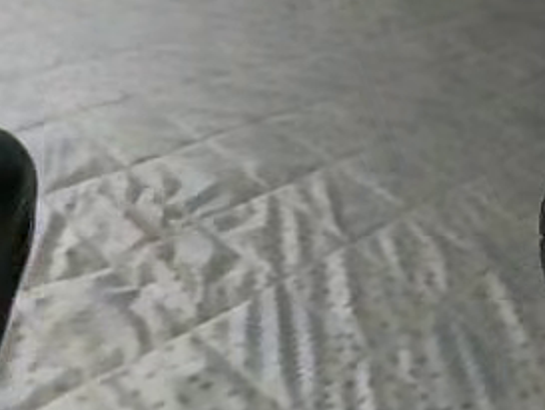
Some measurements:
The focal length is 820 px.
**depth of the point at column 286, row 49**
98.2 cm

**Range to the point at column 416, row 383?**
58.2 cm

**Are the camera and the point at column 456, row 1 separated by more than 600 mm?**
yes

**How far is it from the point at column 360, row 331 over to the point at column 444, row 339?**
6.7 cm

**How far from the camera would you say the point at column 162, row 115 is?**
79.1 cm

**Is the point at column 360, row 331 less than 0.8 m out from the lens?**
yes

